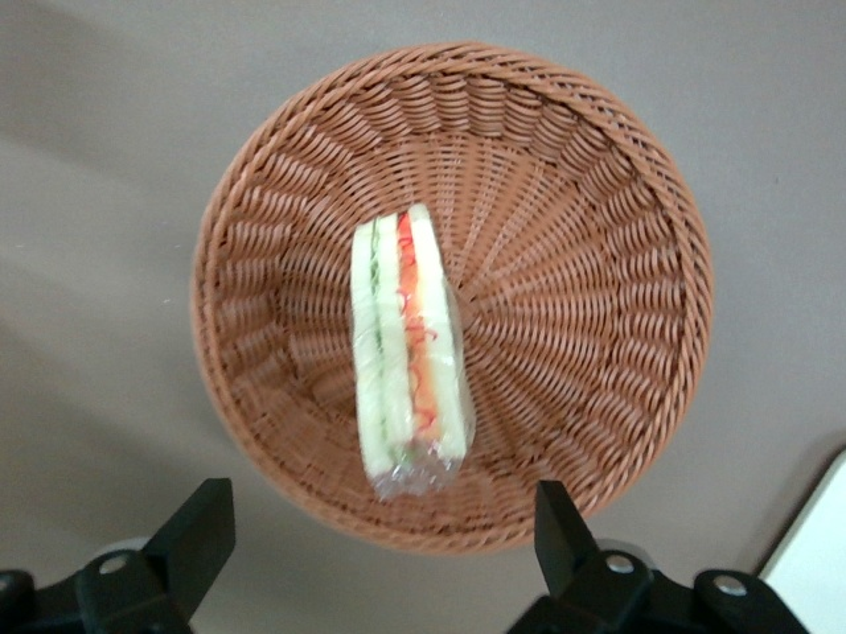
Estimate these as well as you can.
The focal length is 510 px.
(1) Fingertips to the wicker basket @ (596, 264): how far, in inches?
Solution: About 8 inches.
